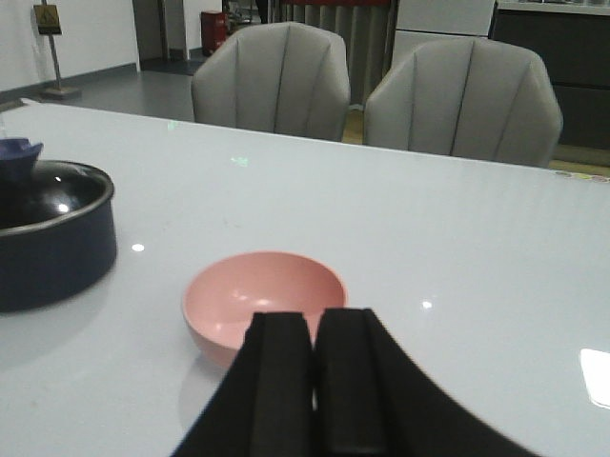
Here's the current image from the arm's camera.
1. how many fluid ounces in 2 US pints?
32 fluid ounces
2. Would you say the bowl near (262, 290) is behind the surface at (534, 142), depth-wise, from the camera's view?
No
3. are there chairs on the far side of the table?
Yes, two are visible.
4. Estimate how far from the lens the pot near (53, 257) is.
Approximately 42.5 cm
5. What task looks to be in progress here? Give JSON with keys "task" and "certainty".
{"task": "gripper approaching a bowl on a table, possibly to pick it up or move it", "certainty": "medium"}
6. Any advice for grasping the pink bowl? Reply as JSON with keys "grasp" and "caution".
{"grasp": "pinch the rim with one finger inside and one outside", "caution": "use light force and keep it level so it doesn't tip or slide"}
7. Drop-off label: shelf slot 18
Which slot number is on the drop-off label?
Slot 18
